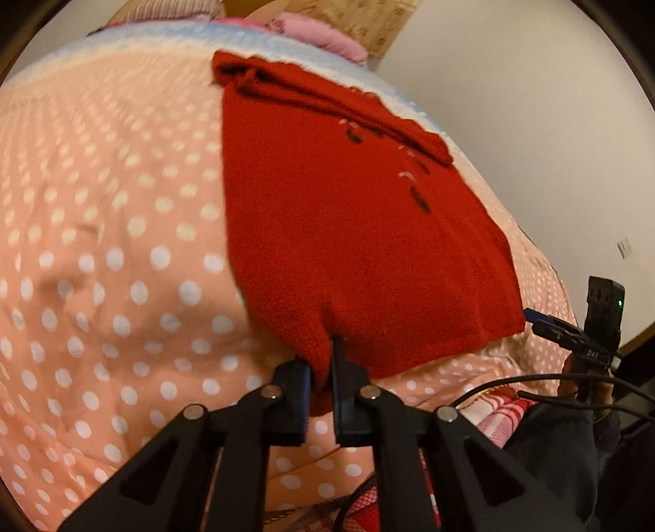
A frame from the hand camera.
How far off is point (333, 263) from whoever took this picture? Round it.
Somewhere near 12 centimetres.

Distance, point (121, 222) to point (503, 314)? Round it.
It's about 33 centimetres.

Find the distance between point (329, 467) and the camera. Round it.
It's about 11 centimetres away.

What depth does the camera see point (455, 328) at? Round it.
I'd estimate 16 centimetres.

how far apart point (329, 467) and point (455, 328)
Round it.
Best guess: 13 centimetres.

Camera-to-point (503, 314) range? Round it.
It's 22 centimetres away.

